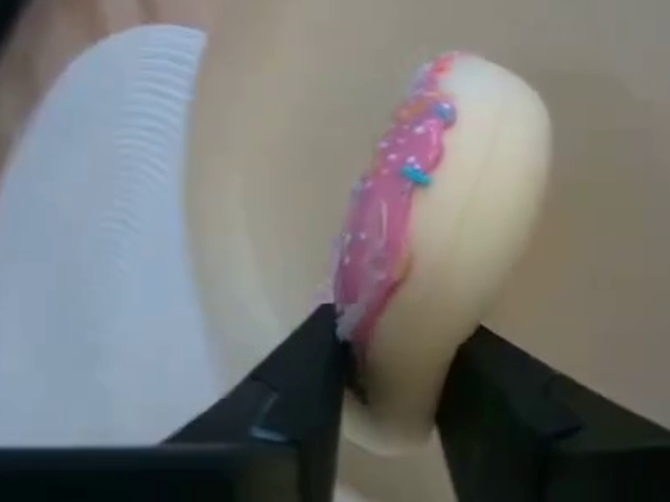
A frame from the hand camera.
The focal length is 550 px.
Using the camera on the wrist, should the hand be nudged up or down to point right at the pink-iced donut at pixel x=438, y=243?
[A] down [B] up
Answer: B
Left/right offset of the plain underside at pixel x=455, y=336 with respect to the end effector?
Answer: 0.3 in right.
